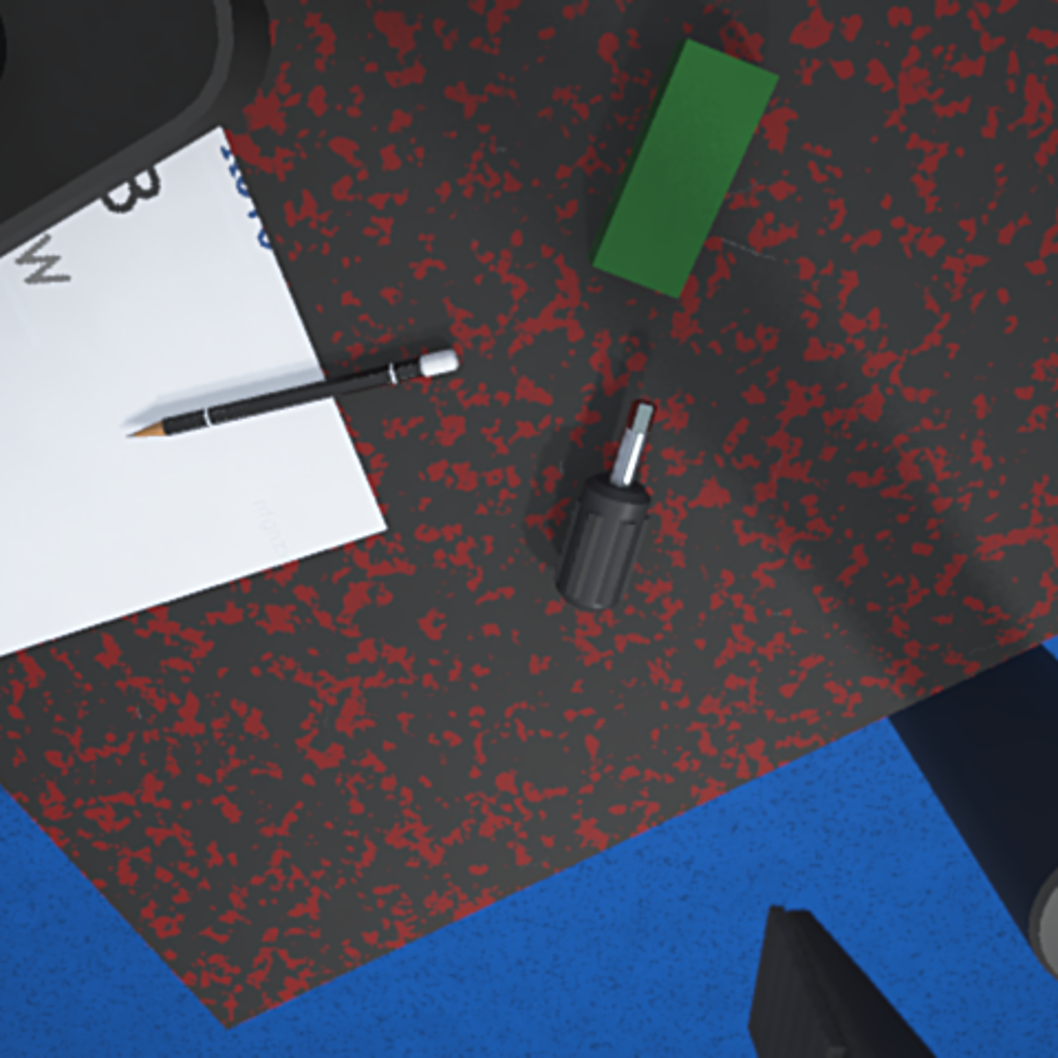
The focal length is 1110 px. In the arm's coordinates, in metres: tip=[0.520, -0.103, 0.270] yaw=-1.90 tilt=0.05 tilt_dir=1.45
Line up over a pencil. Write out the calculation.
Pencil: pixel (303, 395)
Spot straight below the gripper: (430, 345)
Offset right in the picture ≈ -0.044 m
Offset up in the picture ≈ -0.018 m
Picture right, in the arm's axes = (cos(yaw), sin(yaw)) = (cos(-1.90), sin(-1.90)) = (-0.323, -0.946)
Picture up, in the arm's axes = (-sin(yaw), cos(yaw)) = (0.946, -0.323)
Move = offset right × picture right + offset up × picture up = -0.044 × (-0.323, -0.946) + (-0.018) × (0.946, -0.323) = (-0.003, 0.047) m
New position = tip + move = (0.520, -0.103) + (-0.003, 0.047) = (0.517, -0.056) m
Distance to move = √((-0.003)² + 0.047²) = 0.047 m
Lined up already (within 0.02 m)? 0.047 ≥ 0.02, so no
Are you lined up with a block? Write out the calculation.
Block: pixel (679, 166)
Spot straight below the gripper: (430, 345)
Offset right in the picture ≈ 0.078 m
Offset up in the picture ≈ 0.065 m
Picture right, in the arm's axes = (cos(yaw), sin(yaw)) = (cos(-1.90), sin(-1.90)) = (-0.323, -0.946)
Picture up, in the arm's axes = (-sin(yaw), cos(yaw)) = (0.946, -0.323)
Move = offset right × picture right + offset up × picture up = 0.078 × (-0.323, -0.946) + 0.065 × (0.946, -0.323) = (0.036, -0.095) m
New position = tip + move = (0.520, -0.103) + (0.036, -0.095) = (0.556, -0.198) m
Distance to move = √(0.036² + (-0.095)²) = 0.102 m
Lined up (within 0.02 m)? 0.102 ≥ 0.02, so no
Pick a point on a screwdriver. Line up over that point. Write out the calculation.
Screwdriver: pixel (607, 523)
Spot straight below the gripper: (430, 345)
Offset right in the picture ≈ 0.066 m
Offset up in the picture ≈ -0.056 m
Picture right, in the arm's axes = (cos(yaw), sin(yaw)) = (cos(-1.90), sin(-1.90)) = (-0.323, -0.946)
Picture up, in the arm's axes = (-sin(yaw), cos(yaw)) = (0.946, -0.323)
Move = offset right × picture right + offset up × picture up = 0.066 × (-0.323, -0.946) + (-0.056) × (0.946, -0.323) = (-0.074, -0.044) m
New position = tip + move = (0.520, -0.103) + (-0.074, -0.044) = (0.446, -0.147) m
Distance to move = √((-0.074)² + (-0.044)²) = 0.086 m
Lined up already (within 0.02 m)? 0.086 ≥ 0.02, so no
